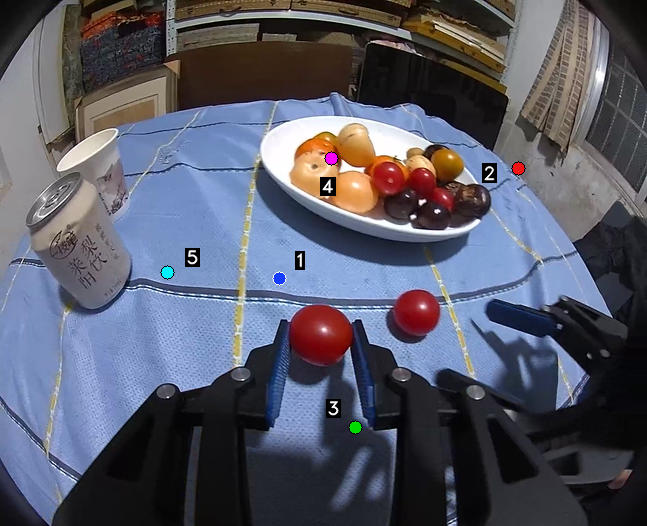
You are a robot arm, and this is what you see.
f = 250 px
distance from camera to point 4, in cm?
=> 19
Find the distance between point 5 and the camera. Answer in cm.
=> 16
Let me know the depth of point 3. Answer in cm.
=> 12
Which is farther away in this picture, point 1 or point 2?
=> point 2
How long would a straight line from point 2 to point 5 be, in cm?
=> 183
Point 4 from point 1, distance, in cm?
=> 10
